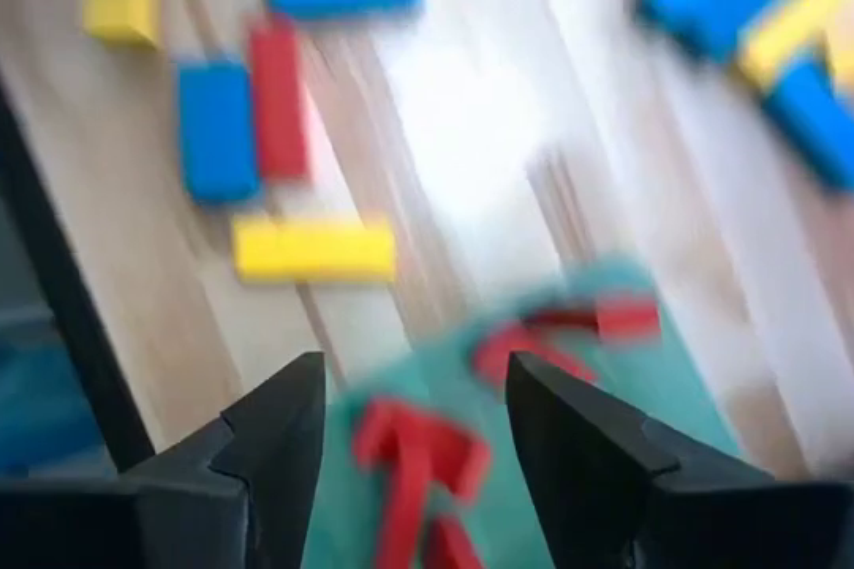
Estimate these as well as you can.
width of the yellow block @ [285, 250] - 3 cm
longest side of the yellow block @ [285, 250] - 8 cm
